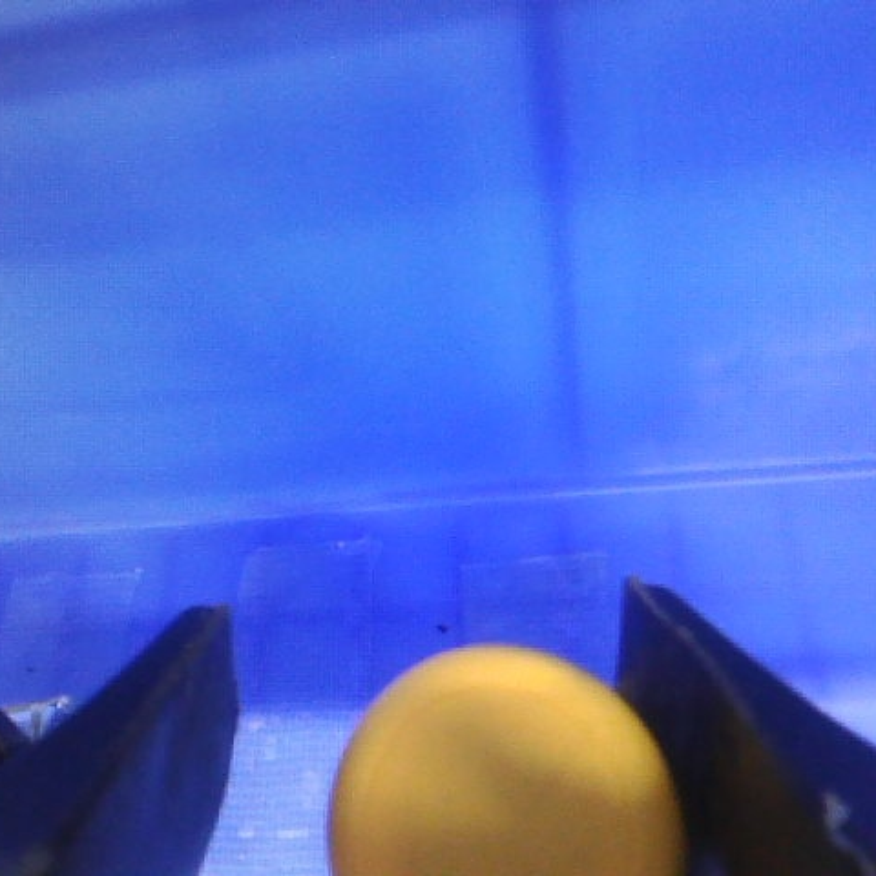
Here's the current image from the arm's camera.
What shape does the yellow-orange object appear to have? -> It looks round, like a ball.
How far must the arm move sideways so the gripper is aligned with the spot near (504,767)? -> right: 8 millimetres
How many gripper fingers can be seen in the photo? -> Two gripper fingers
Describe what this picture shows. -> A smooth yellow-orange object sits between two dark gripper fingers, in front of a bright blue surface that looks like the inside of a plastic container.
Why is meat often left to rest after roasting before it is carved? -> Resting helps the meat hold on to its juices when it is cut.
